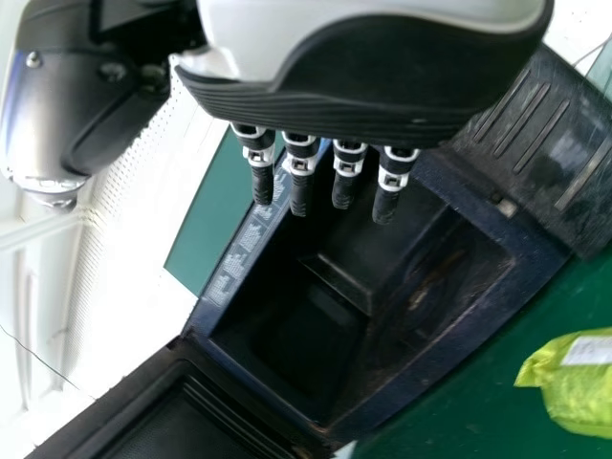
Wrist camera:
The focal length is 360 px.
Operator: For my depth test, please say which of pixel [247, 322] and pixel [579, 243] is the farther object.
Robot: Pixel [247, 322]
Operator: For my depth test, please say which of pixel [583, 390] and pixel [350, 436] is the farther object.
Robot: Pixel [350, 436]
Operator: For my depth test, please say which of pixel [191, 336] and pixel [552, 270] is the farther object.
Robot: Pixel [191, 336]
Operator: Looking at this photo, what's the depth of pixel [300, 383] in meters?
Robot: 0.399 m
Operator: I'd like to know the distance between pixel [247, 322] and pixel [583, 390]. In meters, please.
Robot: 0.364 m
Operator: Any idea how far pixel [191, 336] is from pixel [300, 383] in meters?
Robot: 0.137 m
